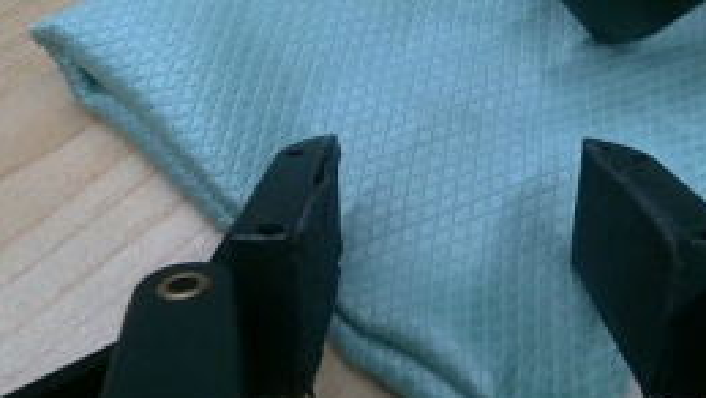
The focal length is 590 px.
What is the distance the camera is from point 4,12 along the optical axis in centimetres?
14.1

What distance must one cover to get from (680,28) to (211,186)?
11.2 cm

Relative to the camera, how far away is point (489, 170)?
0.385ft

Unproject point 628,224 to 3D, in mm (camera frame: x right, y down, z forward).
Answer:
(36, 3, 75)

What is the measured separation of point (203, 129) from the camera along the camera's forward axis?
11.4cm

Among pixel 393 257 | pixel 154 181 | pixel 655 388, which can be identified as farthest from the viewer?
pixel 154 181

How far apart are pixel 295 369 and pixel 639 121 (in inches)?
3.58

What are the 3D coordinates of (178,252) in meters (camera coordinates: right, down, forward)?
(-0.032, 0.010, 0.115)

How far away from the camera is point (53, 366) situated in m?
0.107

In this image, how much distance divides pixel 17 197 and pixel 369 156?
0.229ft

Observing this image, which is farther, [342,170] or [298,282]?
[342,170]

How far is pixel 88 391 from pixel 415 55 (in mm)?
92

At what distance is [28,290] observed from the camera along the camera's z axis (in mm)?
113

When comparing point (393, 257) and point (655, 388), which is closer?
point (655, 388)

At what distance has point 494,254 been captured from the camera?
0.348 feet

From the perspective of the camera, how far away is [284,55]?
126 mm

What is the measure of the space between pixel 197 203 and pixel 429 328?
0.166 feet

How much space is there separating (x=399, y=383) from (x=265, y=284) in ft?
0.135

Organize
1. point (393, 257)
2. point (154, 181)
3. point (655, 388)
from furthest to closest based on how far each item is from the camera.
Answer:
point (154, 181) → point (393, 257) → point (655, 388)

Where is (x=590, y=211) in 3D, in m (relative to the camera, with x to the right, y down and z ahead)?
(0.035, 0.002, 0.086)

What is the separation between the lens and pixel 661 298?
0.067m

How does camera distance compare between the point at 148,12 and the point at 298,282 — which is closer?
the point at 298,282

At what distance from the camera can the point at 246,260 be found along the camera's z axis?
70 mm
